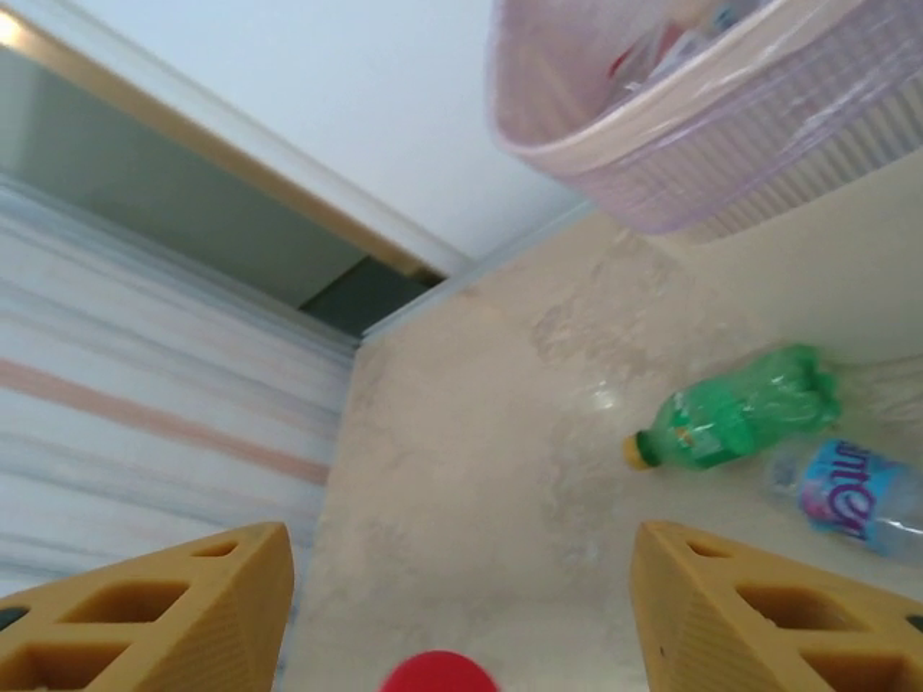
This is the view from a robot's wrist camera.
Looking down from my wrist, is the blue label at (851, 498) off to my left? nope
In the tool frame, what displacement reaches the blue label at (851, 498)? 21.1 centimetres right, 14.0 centimetres down, 16.9 centimetres forward
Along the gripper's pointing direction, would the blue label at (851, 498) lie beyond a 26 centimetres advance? nope
